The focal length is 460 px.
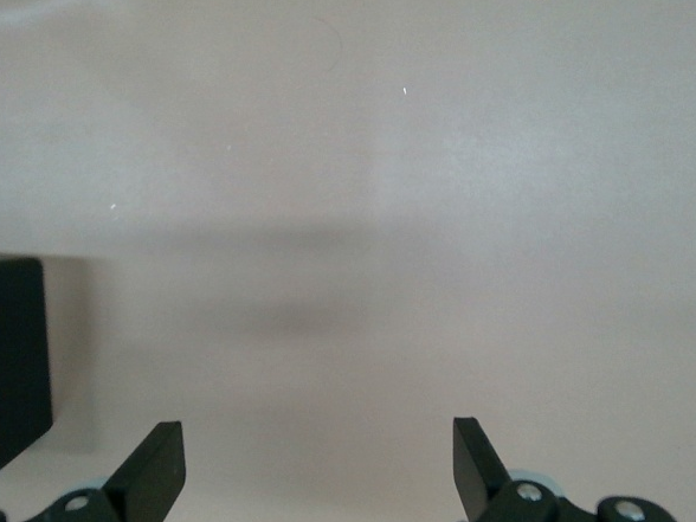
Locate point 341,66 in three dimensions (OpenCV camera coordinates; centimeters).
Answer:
(-0.7, -20.3, 47.6)

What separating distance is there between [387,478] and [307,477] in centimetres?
9.8

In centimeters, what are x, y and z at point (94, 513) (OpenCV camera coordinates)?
(-5.6, 5.5, 10.0)

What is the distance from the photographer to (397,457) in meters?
0.534

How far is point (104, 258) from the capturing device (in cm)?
54.5

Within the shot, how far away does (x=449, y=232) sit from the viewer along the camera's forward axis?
0.487 meters

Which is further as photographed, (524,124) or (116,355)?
(116,355)

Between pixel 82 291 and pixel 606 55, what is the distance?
63.5 cm

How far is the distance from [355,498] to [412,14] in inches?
21.51

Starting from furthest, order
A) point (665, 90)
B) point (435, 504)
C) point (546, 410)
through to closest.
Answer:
point (435, 504)
point (546, 410)
point (665, 90)

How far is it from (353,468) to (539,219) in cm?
35.5

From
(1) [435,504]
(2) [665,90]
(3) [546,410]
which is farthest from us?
(1) [435,504]

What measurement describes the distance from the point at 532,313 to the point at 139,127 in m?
0.480

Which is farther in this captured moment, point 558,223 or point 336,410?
point 336,410

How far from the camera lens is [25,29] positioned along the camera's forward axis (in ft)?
1.691

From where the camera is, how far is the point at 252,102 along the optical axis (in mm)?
494

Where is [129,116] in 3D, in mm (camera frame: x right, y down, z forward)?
(-247, -163, 514)

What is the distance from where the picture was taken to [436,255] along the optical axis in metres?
0.493

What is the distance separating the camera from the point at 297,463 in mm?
552

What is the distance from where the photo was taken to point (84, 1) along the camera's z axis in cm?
50.2

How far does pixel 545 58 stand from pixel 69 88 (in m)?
0.518

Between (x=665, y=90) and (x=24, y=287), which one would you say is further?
(x=24, y=287)

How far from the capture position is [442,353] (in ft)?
1.667
